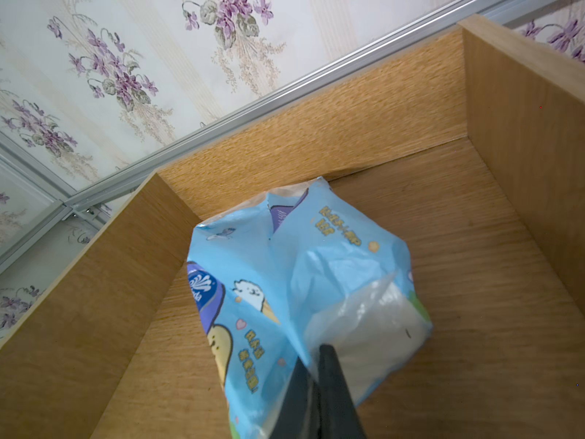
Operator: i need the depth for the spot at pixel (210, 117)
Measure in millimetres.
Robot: Estimated at 396 mm.
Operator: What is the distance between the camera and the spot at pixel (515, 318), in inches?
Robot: The camera is 4 in from the spot at pixel (515, 318).
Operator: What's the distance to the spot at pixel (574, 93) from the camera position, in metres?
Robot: I'd estimate 0.07 m.
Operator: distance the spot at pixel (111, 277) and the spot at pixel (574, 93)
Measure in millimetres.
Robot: They're about 300 mm apart.
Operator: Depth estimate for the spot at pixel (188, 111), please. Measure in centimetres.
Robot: Somewhere near 40 cm.
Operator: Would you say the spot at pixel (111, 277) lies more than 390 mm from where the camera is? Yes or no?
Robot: no
